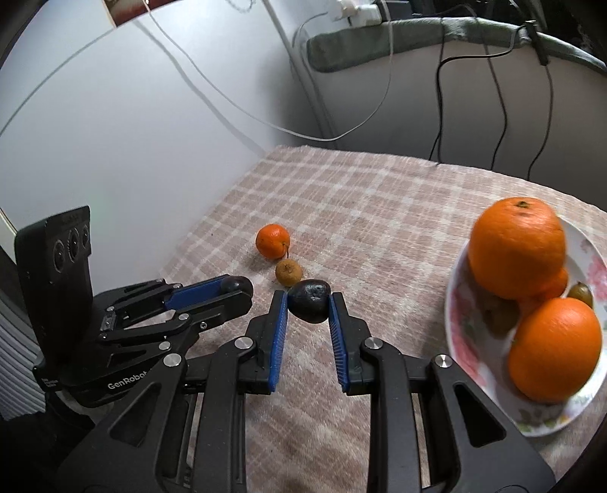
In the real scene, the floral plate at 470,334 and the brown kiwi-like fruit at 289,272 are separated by 16.3 cm, point to point.
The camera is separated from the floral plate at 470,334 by 11.6 cm.
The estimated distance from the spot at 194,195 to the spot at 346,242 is 28.6 cm.
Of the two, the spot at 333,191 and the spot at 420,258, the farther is the spot at 333,191.
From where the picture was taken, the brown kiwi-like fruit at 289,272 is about 21.7 cm away.
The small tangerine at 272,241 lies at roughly 24.1 cm from the camera.
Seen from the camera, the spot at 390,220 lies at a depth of 23.6 cm.
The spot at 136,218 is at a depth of 30.4 cm.
